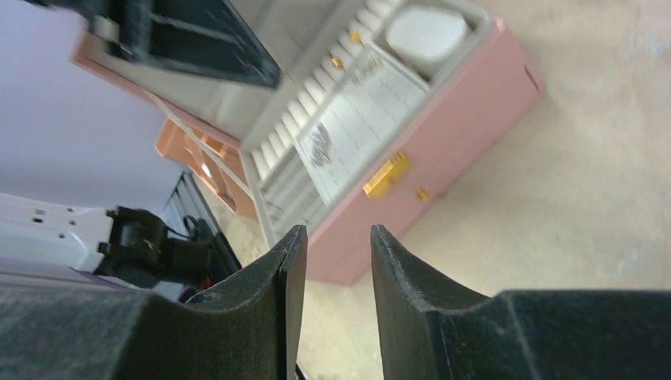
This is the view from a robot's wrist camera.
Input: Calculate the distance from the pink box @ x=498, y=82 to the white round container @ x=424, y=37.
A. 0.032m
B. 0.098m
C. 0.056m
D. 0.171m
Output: C
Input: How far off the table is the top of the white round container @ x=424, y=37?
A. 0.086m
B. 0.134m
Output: A
